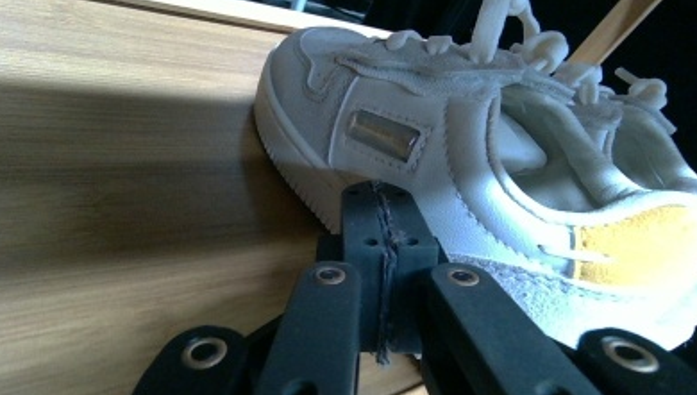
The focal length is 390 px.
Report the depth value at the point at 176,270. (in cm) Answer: 10.5 centimetres
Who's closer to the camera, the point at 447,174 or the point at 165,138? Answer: the point at 447,174
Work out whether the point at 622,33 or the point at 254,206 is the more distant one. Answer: the point at 622,33
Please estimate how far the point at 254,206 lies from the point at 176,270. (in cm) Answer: 3.5 centimetres
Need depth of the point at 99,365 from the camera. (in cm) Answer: 8.4 centimetres
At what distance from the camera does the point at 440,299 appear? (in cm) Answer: 6.8 centimetres
